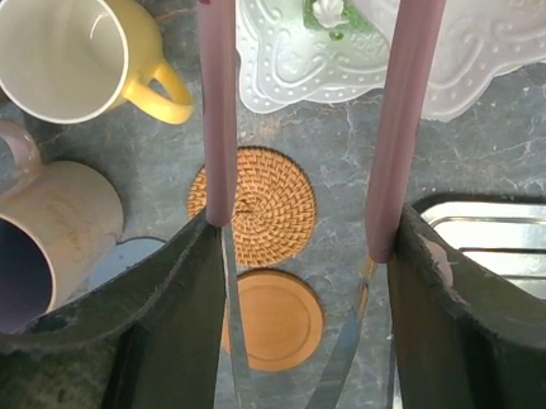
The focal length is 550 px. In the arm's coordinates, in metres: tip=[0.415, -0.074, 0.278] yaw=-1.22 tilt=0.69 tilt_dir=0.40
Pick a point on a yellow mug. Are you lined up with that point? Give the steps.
Yellow mug: at (67, 66)
Spot straight below the gripper: (323, 101)
Error right in the image ~ -0.165 m
Error up in the image ~ 0.029 m
Image right, in the arm's axes = (cos(yaw), sin(yaw)) = (cos(-1.22), sin(-1.22)) = (0.344, -0.939)
Image up, in the arm's axes = (-sin(yaw), cos(yaw)) = (0.939, 0.344)
Move = error right * image right + error up * image up = -0.165 * (0.344, -0.939) + 0.029 * (0.939, 0.344) = (-0.030, 0.165) m
Target = tip + move = (0.415, -0.074) + (-0.030, 0.165) = (0.385, 0.091) m
Distance to move = sqrt((-0.030)**2 + 0.165**2) = 0.168 m
Lined up (within 0.02 m)? 0.168 >= 0.02, so no
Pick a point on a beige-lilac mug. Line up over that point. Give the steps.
Beige-lilac mug: at (10, 243)
Spot straight below the gripper: (323, 101)
Error right in the image ~ -0.224 m
Error up in the image ~ -0.097 m
Image right, in the arm's axes = (cos(yaw), sin(yaw)) = (cos(-1.22), sin(-1.22)) = (0.344, -0.939)
Image up, in the arm's axes = (-sin(yaw), cos(yaw)) = (0.939, 0.344)
Move = error right * image right + error up * image up = -0.224 * (0.344, -0.939) + (-0.097) * (0.939, 0.344) = (-0.168, 0.177) m
Target = tip + move = (0.415, -0.074) + (-0.168, 0.177) = (0.247, 0.103) m
Distance to move = sqrt((-0.168)**2 + 0.177**2) = 0.244 m
Lined up before moving (within 0.02 m)? 0.244 >= 0.02, so no
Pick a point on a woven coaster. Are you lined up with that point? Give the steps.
Woven coaster: at (257, 208)
Spot straight below the gripper: (323, 101)
Error right in the image ~ -0.052 m
Error up in the image ~ -0.083 m
Image right, in the arm's axes = (cos(yaw), sin(yaw)) = (cos(-1.22), sin(-1.22)) = (0.344, -0.939)
Image up, in the arm's axes = (-sin(yaw), cos(yaw)) = (0.939, 0.344)
Move = error right * image right + error up * image up = -0.052 * (0.344, -0.939) + (-0.083) * (0.939, 0.344) = (-0.096, 0.020) m
Target = tip + move = (0.415, -0.074) + (-0.096, 0.020) = (0.319, -0.054) m
Distance to move = sqrt((-0.096)**2 + 0.020**2) = 0.098 m
Lined up (within 0.02 m)? 0.098 >= 0.02, so no
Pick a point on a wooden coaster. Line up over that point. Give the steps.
Wooden coaster: at (276, 319)
Spot straight below the gripper: (323, 101)
Error right in the image ~ -0.039 m
Error up in the image ~ -0.179 m
Image right, in the arm's axes = (cos(yaw), sin(yaw)) = (cos(-1.22), sin(-1.22)) = (0.344, -0.939)
Image up, in the arm's axes = (-sin(yaw), cos(yaw)) = (0.939, 0.344)
Move = error right * image right + error up * image up = -0.039 * (0.344, -0.939) + (-0.179) * (0.939, 0.344) = (-0.181, -0.025) m
Target = tip + move = (0.415, -0.074) + (-0.181, -0.025) = (0.234, -0.099) m
Distance to move = sqrt((-0.181)**2 + (-0.025)**2) = 0.183 m
Lined up before moving (within 0.02 m)? 0.183 >= 0.02, so no
